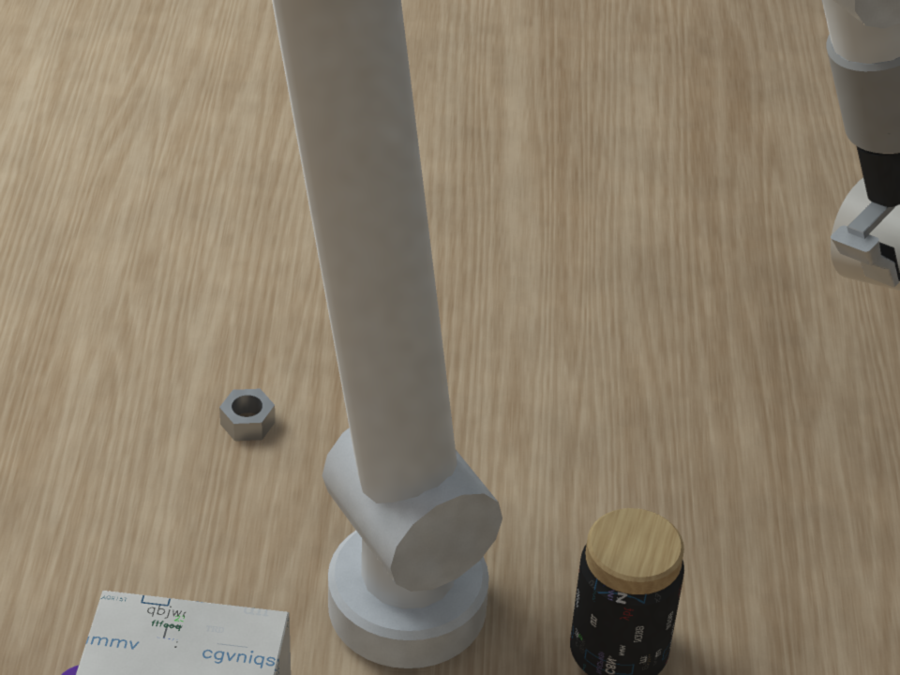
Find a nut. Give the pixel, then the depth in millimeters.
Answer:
(245, 405), 1335 millimeters

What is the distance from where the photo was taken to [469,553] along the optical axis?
3.758 ft

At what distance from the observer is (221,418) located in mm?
1324

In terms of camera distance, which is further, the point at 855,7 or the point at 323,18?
the point at 855,7

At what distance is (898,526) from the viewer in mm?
1288

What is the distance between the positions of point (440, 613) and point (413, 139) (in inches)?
13.83

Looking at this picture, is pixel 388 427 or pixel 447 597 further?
pixel 447 597

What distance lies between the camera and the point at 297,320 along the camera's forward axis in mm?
1409

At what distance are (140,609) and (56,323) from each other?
0.442 m

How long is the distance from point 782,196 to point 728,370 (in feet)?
0.679

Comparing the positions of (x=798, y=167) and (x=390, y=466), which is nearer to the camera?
(x=390, y=466)

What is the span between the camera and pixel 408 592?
116.7cm

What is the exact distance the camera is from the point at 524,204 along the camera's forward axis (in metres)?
1.514

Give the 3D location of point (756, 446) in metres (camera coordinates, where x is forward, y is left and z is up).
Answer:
(1.335, -0.208, -0.074)

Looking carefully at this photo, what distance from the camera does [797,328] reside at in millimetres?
1423

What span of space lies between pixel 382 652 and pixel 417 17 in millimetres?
695

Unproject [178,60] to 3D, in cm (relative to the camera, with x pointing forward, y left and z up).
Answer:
(163.4, 22.5, 23.0)

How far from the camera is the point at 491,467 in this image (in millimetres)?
1312
